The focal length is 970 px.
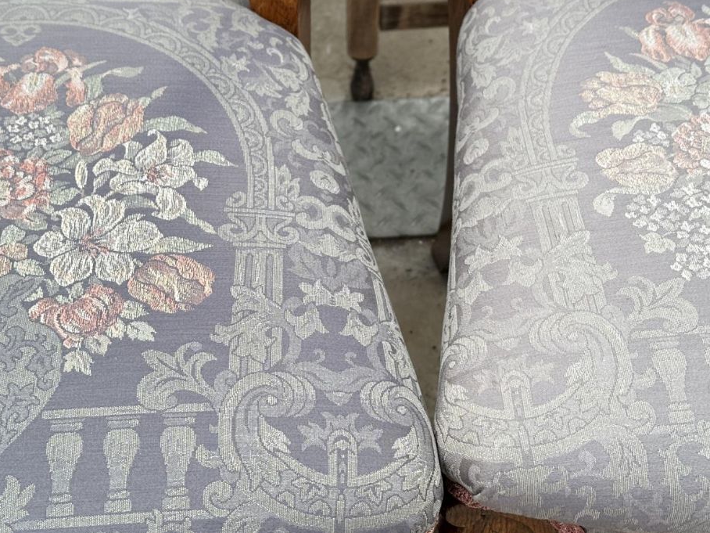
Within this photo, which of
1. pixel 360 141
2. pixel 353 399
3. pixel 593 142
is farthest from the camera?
pixel 360 141

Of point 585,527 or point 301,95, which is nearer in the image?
point 585,527

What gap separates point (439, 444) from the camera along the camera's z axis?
608mm

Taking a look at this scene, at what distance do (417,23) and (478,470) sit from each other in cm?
89

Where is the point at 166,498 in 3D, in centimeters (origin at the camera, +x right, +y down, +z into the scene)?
(-11, 13, 56)

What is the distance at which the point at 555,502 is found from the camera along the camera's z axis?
0.59 metres

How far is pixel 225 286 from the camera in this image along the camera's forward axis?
2.10 feet

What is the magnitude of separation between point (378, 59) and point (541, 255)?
3.34ft

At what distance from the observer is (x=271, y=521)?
569 millimetres

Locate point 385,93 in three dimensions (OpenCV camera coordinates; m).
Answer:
(0.05, -0.28, 1.55)

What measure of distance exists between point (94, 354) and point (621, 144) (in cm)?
40

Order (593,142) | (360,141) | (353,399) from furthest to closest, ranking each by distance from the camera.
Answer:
(360,141) > (593,142) > (353,399)

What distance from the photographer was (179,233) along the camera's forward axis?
66 centimetres

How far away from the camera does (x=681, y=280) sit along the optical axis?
63 centimetres

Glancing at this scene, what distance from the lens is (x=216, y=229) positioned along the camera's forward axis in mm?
668

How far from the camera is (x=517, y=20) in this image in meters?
0.80

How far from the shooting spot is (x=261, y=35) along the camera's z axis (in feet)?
2.67

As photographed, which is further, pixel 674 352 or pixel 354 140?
pixel 354 140

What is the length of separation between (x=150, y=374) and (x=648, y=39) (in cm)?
47

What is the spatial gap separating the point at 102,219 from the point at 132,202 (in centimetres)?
2

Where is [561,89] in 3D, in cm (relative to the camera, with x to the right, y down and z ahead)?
(16, -14, 74)

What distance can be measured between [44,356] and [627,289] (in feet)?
1.23

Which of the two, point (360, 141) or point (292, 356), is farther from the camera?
point (360, 141)
